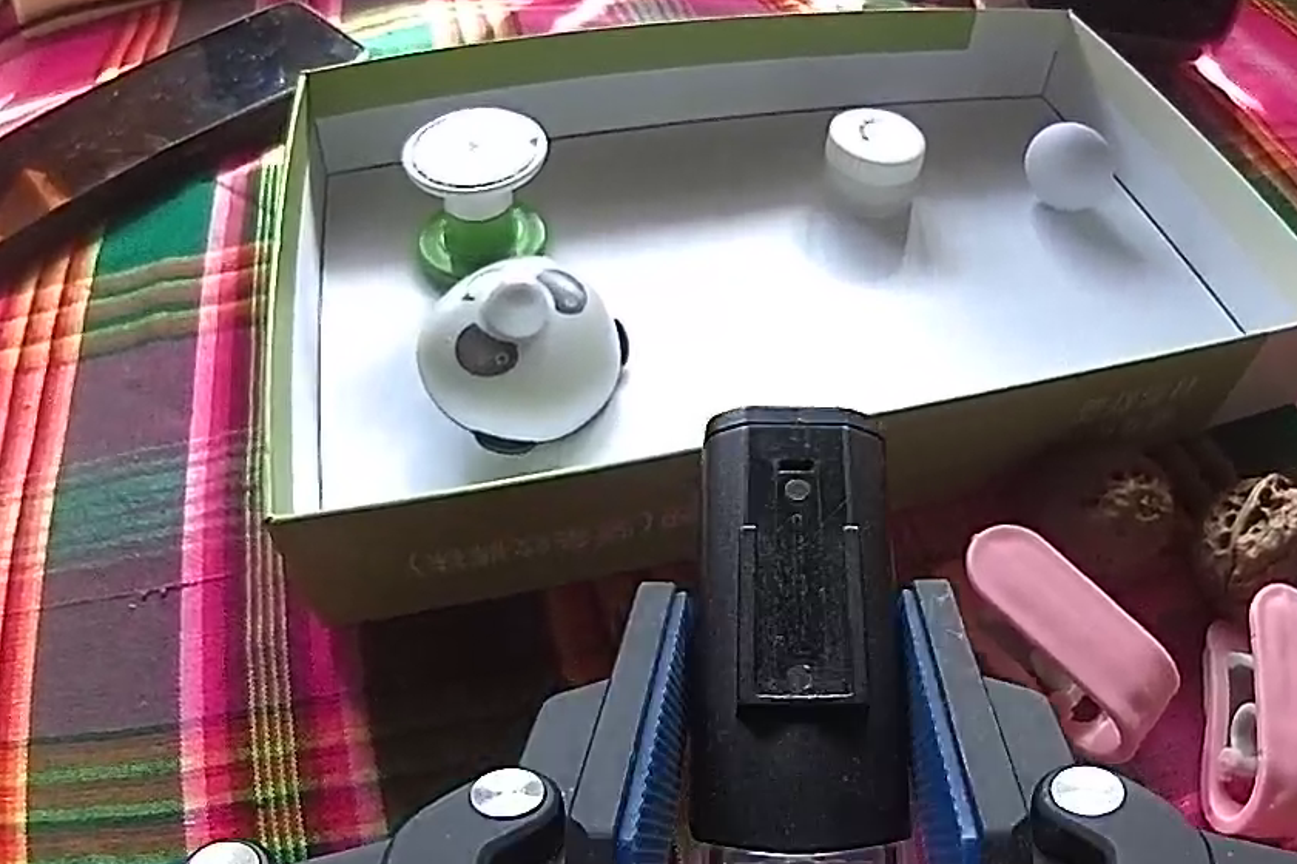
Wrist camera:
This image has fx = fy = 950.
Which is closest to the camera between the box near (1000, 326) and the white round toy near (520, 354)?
The white round toy, by the look of it.
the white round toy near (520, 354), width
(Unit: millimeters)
Around 40 millimeters across.
